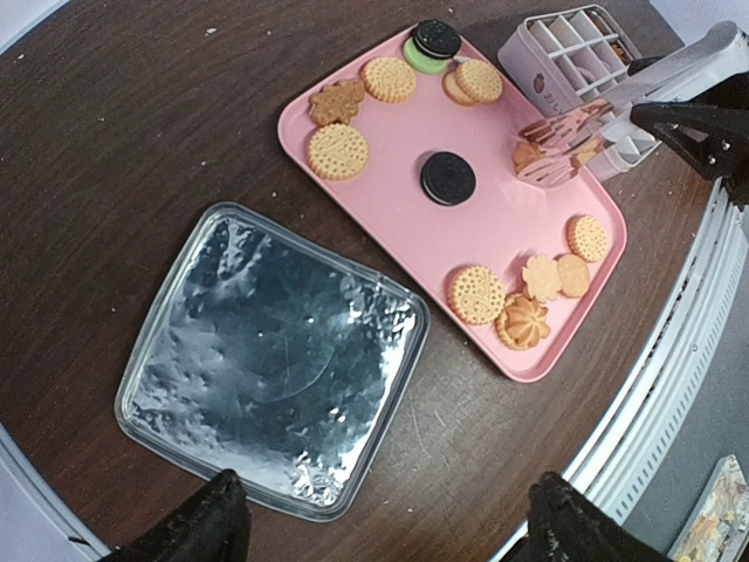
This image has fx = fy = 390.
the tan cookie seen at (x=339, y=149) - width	4.6 centimeters
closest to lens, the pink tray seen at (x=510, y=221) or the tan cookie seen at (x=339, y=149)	the tan cookie
